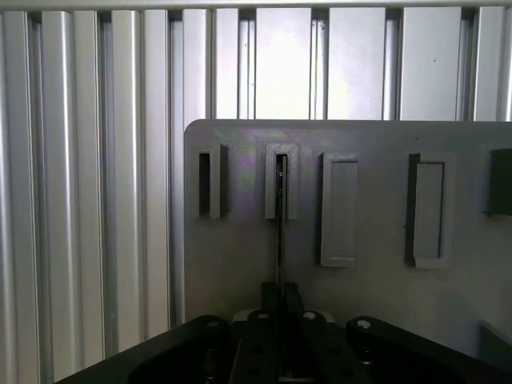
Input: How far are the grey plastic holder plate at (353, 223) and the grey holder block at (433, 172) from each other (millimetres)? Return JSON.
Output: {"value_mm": 47}
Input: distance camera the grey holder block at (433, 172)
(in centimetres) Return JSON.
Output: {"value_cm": 15.7}
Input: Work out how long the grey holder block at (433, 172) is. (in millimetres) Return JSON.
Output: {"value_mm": 58}
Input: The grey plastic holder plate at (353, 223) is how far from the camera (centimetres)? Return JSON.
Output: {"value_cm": 15.9}
